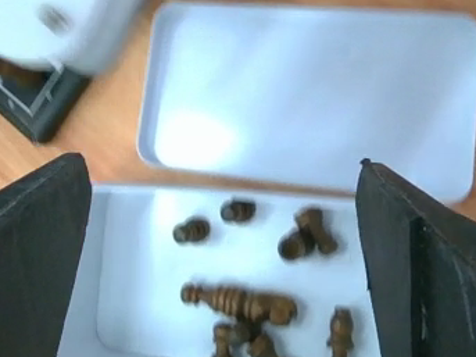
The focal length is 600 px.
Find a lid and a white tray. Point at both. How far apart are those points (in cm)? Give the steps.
Lid: pixel (296, 89), depth ≈ 34.4 cm
White tray: pixel (138, 338), depth ≈ 34.9 cm
Gap across the image ≈ 17.3 cm
Depth gap = 34.9 - 34.4 = 0.5 cm
Total distance = √(gap across the image² + depth gap²) = √(17.3² + 0.5²) = 17.3 cm
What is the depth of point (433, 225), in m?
0.096
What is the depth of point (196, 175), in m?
0.354
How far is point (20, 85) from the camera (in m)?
0.380
